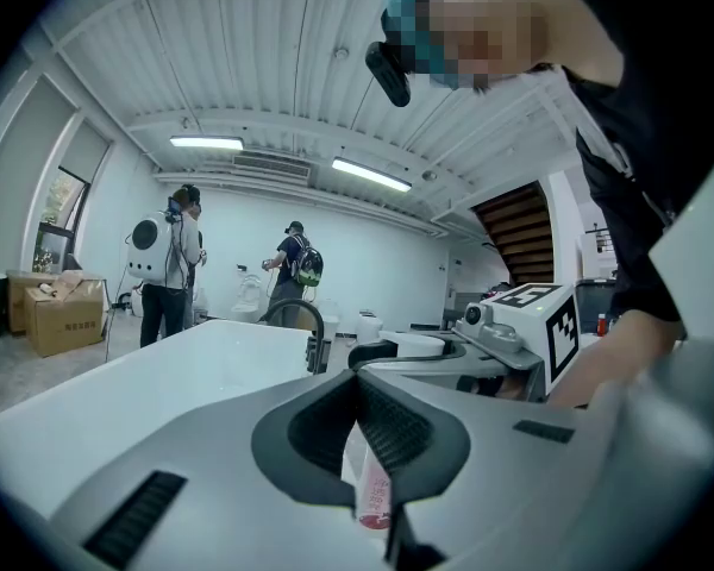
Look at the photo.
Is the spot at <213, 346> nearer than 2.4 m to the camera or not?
yes
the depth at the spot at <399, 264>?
4.08 m
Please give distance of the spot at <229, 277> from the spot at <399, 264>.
3.69 m
